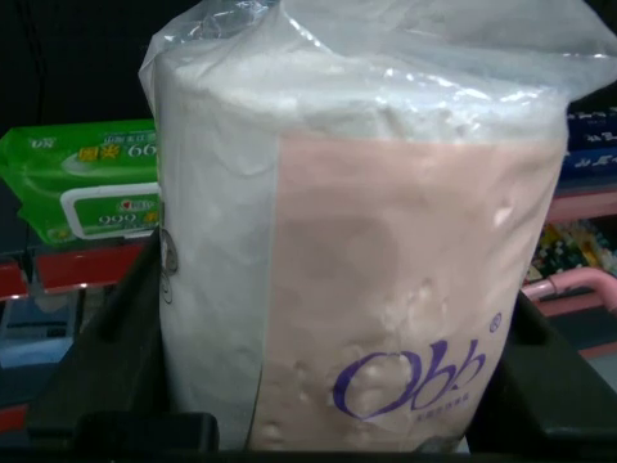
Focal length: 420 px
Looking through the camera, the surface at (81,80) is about 20.7 inches away.
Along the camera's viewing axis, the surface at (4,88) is 19.3 inches out.
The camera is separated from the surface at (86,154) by 12.7 inches.
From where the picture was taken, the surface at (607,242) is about 43.1 inches away.
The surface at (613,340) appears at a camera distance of 46.7 inches.
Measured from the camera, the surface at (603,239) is 43.2 inches away.
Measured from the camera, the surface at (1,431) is 25.4 inches away.
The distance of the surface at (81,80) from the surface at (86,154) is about 10.7 inches.
